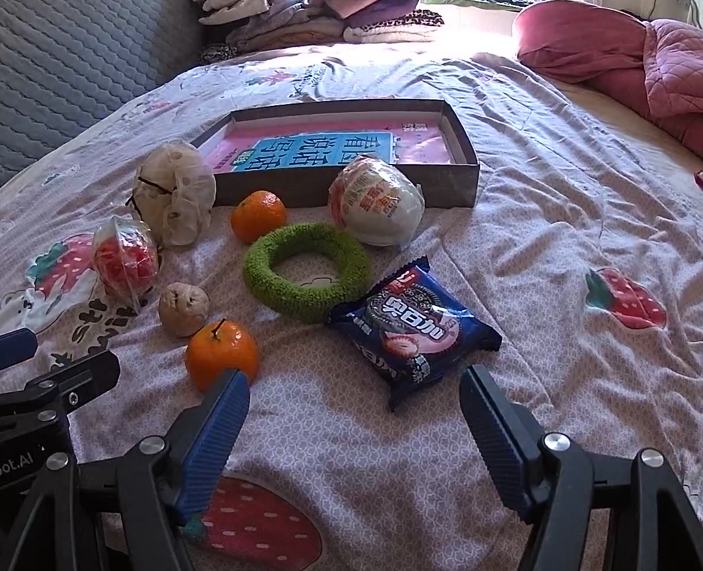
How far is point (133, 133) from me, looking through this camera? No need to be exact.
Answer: 528 mm
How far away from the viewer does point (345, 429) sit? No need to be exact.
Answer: 151 mm
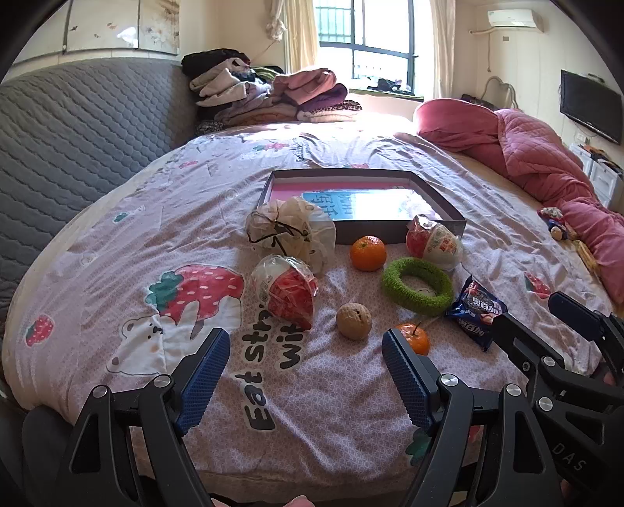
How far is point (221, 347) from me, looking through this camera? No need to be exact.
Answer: 106 mm
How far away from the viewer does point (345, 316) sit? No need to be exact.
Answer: 199 mm
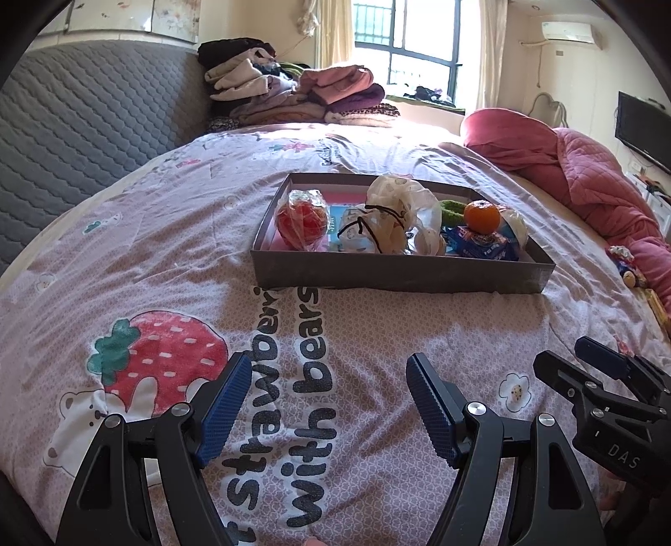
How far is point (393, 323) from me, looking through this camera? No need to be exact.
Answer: 177 mm
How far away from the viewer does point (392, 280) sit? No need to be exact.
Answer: 201 mm
